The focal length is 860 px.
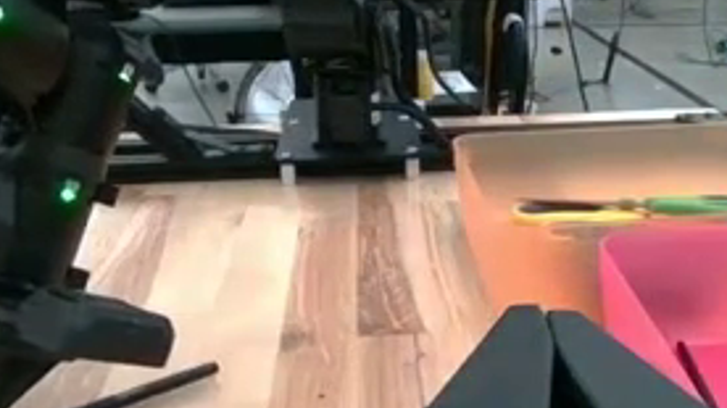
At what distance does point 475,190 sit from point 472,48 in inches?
47.31

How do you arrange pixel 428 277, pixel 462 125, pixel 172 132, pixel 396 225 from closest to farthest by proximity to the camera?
1. pixel 428 277
2. pixel 396 225
3. pixel 172 132
4. pixel 462 125

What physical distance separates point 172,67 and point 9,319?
2.952ft

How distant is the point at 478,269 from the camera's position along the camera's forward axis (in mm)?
563

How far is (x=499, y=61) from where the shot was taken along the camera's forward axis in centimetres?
163.3

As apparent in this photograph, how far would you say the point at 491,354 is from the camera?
8.7 centimetres

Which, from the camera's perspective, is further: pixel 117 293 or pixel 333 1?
pixel 333 1

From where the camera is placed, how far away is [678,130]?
2.151ft

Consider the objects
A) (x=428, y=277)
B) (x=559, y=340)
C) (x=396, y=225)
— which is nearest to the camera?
(x=559, y=340)

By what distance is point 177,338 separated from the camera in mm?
502

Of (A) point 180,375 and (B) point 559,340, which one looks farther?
(A) point 180,375

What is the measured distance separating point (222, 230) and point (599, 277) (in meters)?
0.307

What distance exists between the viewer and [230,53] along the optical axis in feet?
3.967

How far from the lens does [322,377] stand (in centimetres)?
45.1

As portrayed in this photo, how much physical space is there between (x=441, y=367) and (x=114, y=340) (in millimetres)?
171

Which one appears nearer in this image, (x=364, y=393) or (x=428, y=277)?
(x=364, y=393)

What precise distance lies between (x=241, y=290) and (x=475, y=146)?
0.707 feet

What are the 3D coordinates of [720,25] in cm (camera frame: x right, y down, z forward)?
(229.9, -115.5, 523.9)

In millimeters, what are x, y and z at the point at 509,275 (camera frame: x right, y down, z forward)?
(85, 41, 487)

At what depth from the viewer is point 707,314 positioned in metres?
0.452

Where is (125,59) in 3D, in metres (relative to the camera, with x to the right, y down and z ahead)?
(-0.106, -0.066, 0.401)

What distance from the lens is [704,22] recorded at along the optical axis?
5.160 m
